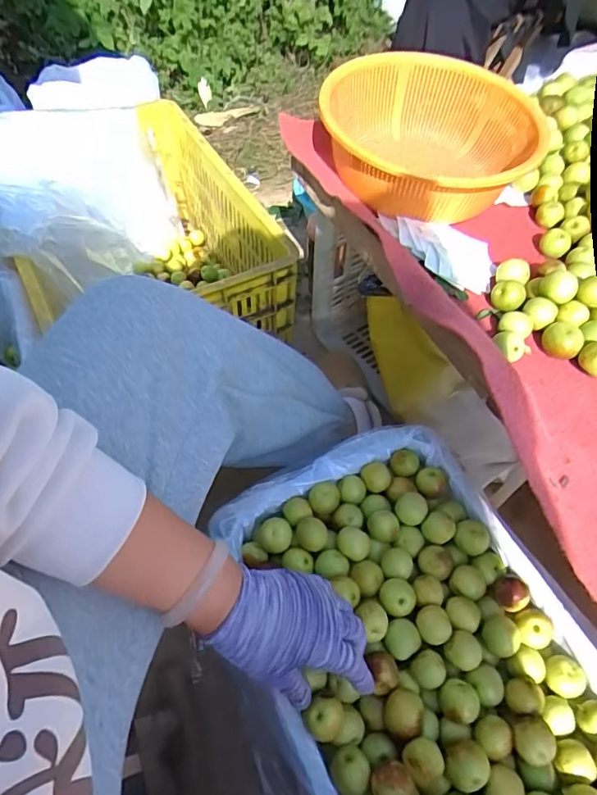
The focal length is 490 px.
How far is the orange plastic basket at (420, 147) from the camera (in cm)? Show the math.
Endpoints: (326, 132), (550, 132)
Actual size ≈ 27.3 cm
Size in the image = 550 - 326 = 224 px
Depth = focal length · actual size / size in the image = 490 · 27.3 / 224 = 59.7 cm
